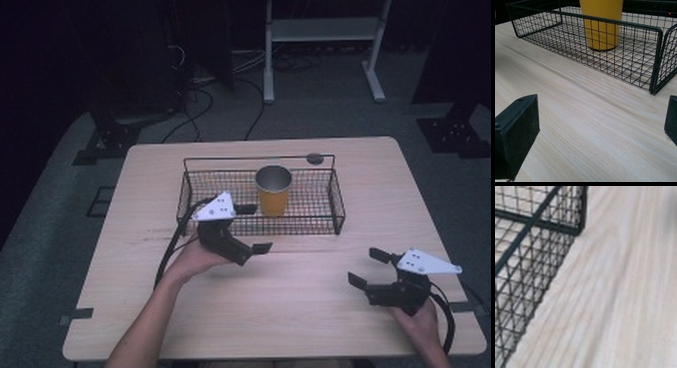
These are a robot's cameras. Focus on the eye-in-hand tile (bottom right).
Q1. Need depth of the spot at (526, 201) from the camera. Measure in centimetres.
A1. roughly 34.9 centimetres

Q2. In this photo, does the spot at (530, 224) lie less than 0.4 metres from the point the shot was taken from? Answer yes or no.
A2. yes

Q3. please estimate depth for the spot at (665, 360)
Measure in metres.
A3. roughly 0.236 metres

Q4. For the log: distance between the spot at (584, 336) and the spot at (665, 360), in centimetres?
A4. roughly 5.0 centimetres

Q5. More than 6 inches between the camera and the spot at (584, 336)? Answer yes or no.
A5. yes

